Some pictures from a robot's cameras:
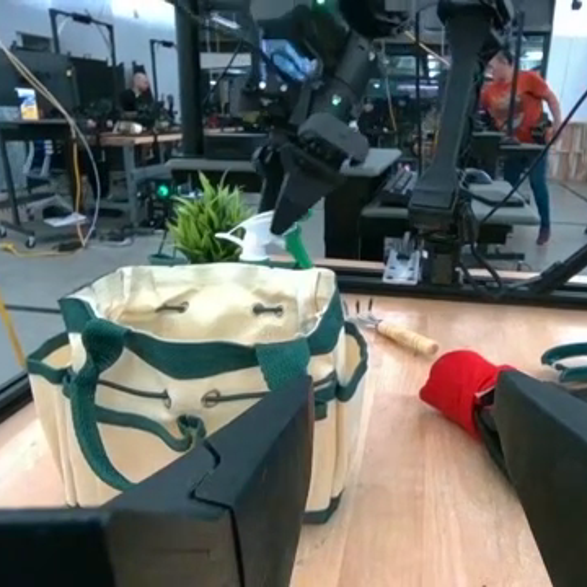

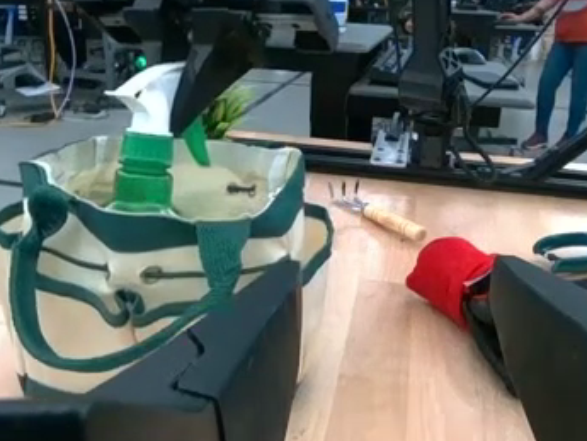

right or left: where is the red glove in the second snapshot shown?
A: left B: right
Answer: B: right
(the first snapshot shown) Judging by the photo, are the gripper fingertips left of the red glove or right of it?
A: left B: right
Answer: A: left
